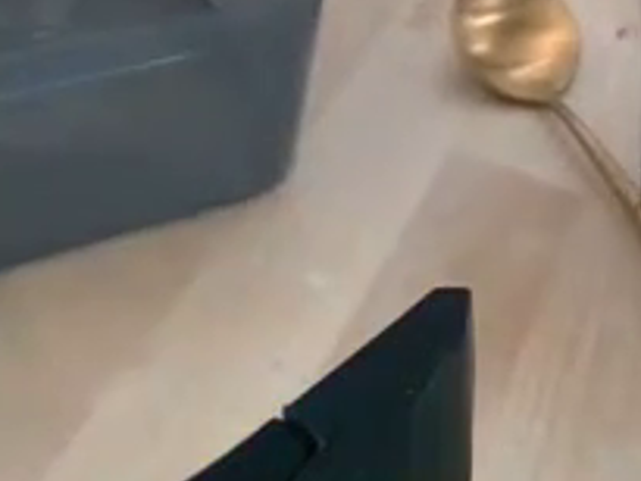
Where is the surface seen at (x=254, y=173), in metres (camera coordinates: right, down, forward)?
(-0.018, -0.020, 0.309)

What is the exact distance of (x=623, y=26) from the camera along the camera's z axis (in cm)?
38.0

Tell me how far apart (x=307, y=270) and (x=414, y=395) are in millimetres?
224

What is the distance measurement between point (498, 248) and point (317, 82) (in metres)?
0.092

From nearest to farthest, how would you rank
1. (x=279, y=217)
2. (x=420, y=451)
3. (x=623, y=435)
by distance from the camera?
(x=420, y=451) → (x=623, y=435) → (x=279, y=217)

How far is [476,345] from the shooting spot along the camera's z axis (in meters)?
0.287

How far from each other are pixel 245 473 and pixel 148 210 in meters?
0.238

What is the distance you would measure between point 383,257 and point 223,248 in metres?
0.046

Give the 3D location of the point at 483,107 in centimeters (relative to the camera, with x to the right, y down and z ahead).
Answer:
(5.7, -4.6, 34.8)

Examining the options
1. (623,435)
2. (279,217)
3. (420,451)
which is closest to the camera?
(420,451)

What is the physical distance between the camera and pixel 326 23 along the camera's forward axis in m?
0.374

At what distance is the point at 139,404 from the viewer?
0.274 m

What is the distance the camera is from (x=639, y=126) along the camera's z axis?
1.131 feet

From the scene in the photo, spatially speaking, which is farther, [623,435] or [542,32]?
[542,32]

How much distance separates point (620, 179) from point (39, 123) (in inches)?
7.00

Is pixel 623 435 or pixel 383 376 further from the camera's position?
pixel 623 435

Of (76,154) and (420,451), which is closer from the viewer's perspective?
(420,451)

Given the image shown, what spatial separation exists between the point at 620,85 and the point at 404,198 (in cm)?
10.0

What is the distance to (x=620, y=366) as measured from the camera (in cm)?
28.2

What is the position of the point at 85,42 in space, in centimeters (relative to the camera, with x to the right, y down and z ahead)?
(-5.4, -4.7, 24.8)

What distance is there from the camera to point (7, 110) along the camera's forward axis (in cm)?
25.3

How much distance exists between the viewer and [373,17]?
0.378 meters

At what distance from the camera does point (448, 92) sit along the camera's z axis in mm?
353
